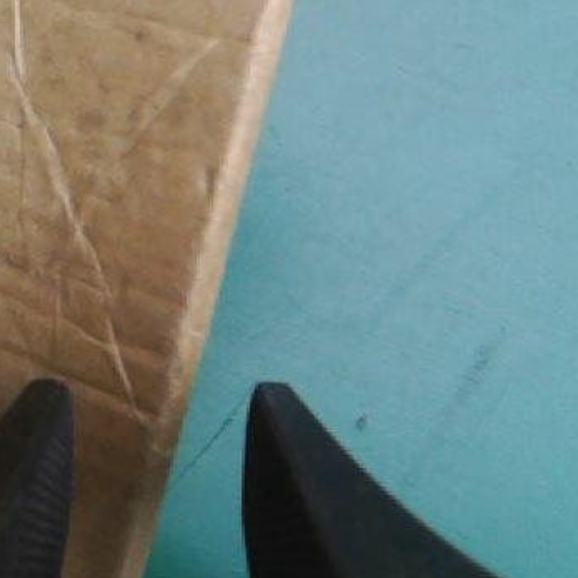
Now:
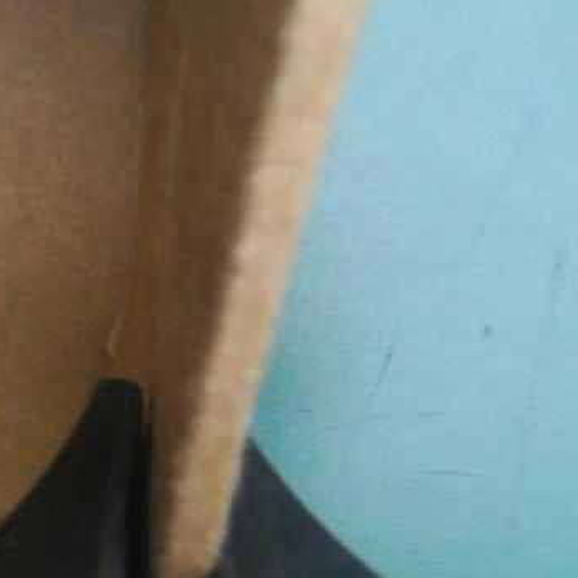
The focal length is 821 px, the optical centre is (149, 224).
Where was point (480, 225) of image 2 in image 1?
[399, 278]
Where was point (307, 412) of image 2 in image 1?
hidden
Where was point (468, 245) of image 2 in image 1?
[374, 301]
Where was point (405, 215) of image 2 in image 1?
[304, 239]
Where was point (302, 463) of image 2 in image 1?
hidden
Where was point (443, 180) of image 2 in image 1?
[372, 203]
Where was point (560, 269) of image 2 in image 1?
[480, 361]
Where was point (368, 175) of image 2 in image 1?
[272, 169]
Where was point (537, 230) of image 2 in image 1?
[469, 304]
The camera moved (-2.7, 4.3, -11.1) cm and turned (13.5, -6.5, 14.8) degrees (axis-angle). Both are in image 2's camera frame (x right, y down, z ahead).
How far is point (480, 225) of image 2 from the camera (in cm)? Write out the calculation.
Match in image 1: (399, 278)
Lens distortion: small
With the camera's turn undone = (399, 278) rotated by (-13.5, 6.5, -14.8) degrees = (548, 399)
Parallax in y = 399 - 225 = 174 px
Pixels from centre = 399 - 224 = 175 px
Depth = (focal length * move down - pixels from centre * move ahead) / parallax = (821 * 4.3 - 175 * (-11.1)) / 174 = (3530.3 - (-1942.5)) / 174 = 5472.8 / 174 = 31.5 cm
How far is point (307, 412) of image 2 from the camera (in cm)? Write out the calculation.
Match in image 1: hidden, so can't triangulate
Depth by eye ~ 31.2 cm
